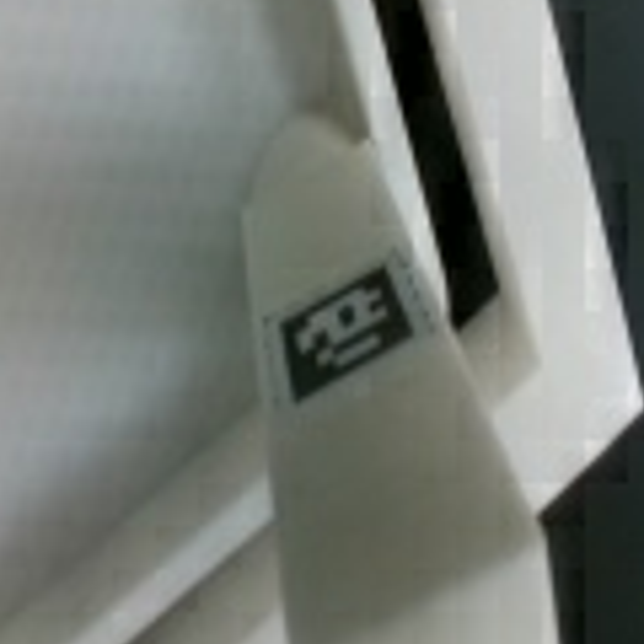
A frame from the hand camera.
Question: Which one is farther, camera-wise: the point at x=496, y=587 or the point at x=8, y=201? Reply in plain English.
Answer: I'd go with the point at x=8, y=201.

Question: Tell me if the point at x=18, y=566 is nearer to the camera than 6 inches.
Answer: No

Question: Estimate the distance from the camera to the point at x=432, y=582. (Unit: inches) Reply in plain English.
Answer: Roughly 3.9 inches from the viewpoint.

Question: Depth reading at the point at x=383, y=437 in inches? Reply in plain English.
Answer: It's roughly 4.8 inches from the lens.

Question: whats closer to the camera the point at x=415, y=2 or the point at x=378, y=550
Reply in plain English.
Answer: The point at x=378, y=550 is closer to the camera.

